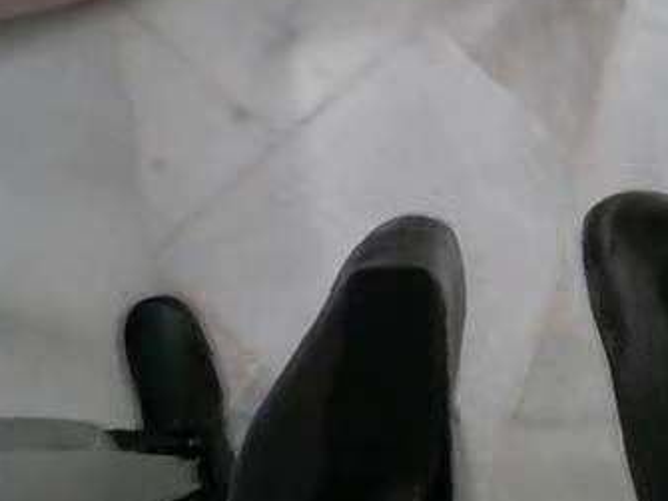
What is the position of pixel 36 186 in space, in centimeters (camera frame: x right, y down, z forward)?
(-24.8, -5.5, 69.6)

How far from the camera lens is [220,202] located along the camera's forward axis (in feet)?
2.241

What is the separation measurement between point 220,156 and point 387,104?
146 mm

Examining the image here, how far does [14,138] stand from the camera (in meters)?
0.696

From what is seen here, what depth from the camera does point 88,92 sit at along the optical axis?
0.687 meters

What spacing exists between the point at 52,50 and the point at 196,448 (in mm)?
348

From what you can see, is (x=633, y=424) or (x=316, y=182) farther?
(x=316, y=182)

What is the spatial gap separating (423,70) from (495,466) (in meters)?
0.326

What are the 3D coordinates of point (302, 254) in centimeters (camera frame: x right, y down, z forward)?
(-2.6, 0.2, 67.8)

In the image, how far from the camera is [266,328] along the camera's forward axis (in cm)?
68.6

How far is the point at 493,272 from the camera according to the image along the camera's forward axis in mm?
657

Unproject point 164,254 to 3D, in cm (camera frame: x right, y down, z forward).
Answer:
(-14.1, 0.2, 69.2)

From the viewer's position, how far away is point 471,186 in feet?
2.150

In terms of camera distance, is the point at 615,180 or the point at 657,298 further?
the point at 615,180

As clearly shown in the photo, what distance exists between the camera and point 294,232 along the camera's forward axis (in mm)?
677

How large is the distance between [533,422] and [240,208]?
0.970ft

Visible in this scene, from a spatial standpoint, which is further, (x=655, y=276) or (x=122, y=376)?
(x=122, y=376)

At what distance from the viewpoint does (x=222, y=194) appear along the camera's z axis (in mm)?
682

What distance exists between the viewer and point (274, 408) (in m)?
0.070

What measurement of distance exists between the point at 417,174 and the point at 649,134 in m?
0.190

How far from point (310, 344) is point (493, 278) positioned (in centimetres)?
59.9
